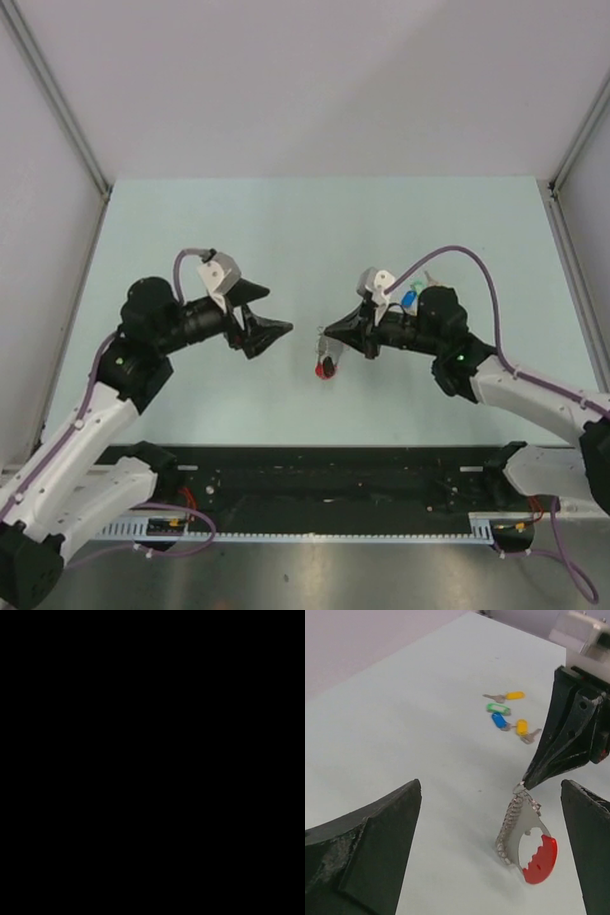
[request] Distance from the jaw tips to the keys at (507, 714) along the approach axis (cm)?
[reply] 36.0 cm
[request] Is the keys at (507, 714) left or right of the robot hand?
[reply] Right
